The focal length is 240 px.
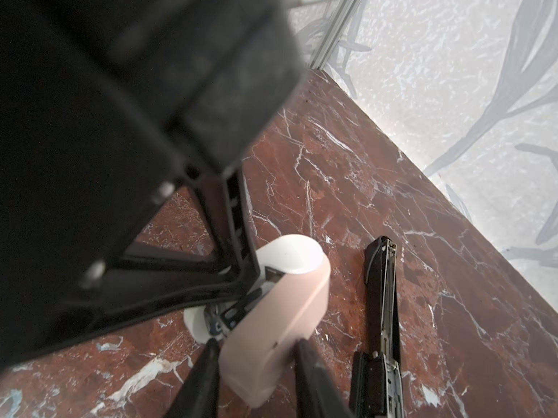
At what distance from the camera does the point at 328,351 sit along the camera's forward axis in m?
0.234

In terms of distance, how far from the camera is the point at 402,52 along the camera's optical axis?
1.868 feet

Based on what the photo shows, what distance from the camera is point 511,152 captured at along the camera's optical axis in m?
0.494

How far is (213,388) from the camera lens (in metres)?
0.077

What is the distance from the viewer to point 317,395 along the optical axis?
0.067 m

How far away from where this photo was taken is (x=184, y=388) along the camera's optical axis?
0.066 meters

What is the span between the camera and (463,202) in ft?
1.831

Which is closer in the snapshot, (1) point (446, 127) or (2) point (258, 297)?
(2) point (258, 297)

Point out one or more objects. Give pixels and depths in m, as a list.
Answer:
- pink stapler (277, 321): 0.086 m

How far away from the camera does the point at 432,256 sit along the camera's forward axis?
1.311 ft

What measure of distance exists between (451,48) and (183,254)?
0.639 m

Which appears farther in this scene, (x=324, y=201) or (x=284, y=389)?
(x=324, y=201)

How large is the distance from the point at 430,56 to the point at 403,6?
11.9cm

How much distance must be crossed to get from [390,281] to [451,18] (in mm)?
510

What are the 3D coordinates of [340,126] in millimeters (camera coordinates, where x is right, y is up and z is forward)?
(121, 158, 515)

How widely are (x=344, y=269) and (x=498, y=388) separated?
0.701ft

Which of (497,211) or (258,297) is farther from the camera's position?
(497,211)

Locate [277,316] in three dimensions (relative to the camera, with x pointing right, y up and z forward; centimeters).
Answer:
(-0.1, -3.6, 8.8)
